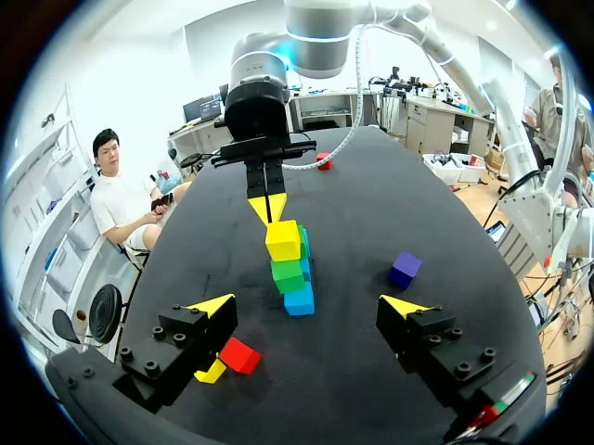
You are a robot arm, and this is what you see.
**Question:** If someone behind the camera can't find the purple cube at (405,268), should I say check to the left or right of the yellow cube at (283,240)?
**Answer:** Right

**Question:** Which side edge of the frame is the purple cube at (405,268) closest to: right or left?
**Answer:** Right

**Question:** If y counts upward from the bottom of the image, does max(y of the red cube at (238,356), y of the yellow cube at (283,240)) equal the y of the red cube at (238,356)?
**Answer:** No

